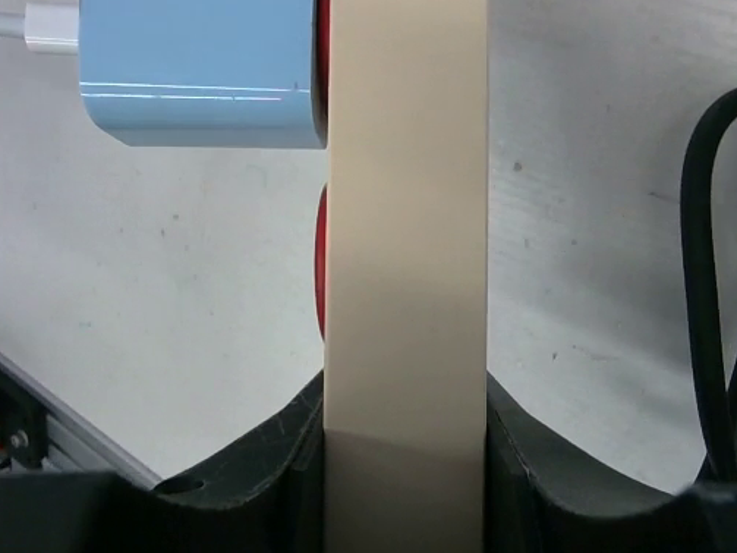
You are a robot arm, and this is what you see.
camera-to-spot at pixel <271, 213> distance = 264 mm
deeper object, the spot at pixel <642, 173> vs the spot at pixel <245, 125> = the spot at pixel <642, 173>
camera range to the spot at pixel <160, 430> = 370 mm
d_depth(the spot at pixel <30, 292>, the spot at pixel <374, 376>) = 319 mm
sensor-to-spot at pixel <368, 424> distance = 97 mm
